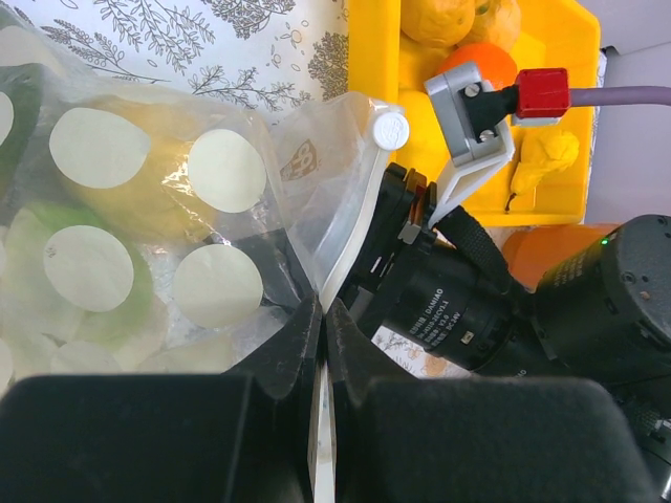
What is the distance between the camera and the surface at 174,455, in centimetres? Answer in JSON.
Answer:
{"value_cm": 3.0}
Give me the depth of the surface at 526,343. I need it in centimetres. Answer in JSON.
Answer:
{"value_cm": 20.1}
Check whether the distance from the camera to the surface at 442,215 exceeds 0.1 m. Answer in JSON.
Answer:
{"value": true}
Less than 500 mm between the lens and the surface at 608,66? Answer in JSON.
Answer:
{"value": false}
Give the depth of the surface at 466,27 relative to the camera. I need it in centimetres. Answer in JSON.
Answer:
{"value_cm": 34.2}
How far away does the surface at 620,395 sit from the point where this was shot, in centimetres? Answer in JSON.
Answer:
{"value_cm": 18.3}
